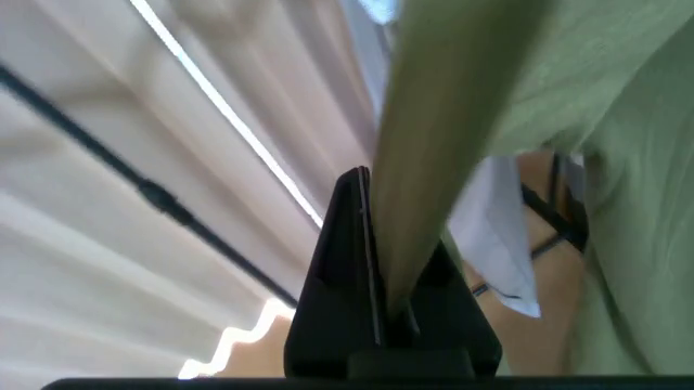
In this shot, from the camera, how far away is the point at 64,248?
0.745 m

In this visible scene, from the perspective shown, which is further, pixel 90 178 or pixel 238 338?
pixel 238 338

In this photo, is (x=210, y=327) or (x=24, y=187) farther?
(x=210, y=327)

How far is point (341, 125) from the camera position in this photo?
0.848m

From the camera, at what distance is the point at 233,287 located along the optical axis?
3.669 ft

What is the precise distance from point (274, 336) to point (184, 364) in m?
0.314

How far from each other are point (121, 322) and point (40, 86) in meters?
0.685

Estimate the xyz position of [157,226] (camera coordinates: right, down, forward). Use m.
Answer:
(-0.458, 0.078, 0.838)

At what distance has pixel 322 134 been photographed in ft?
2.893

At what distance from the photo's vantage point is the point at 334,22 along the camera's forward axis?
714 millimetres

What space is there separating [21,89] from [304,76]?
474 mm

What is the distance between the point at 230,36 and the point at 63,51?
0.262m

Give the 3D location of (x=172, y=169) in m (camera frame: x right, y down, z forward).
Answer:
(-0.377, -0.053, 0.750)

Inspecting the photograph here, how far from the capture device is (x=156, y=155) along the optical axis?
2.337ft

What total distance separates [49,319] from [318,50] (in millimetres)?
882

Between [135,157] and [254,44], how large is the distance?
317 millimetres

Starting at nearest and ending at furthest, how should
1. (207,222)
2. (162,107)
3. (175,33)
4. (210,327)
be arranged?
(175,33) → (162,107) → (207,222) → (210,327)

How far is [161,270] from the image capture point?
89.1 cm

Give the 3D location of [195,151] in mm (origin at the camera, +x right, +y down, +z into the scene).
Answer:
(-339, -96, 778)

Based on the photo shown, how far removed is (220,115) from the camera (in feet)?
2.281

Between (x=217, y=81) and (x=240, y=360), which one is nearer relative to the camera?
(x=217, y=81)

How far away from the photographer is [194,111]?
2.240 ft

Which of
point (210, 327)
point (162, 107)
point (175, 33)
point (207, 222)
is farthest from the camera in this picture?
point (210, 327)
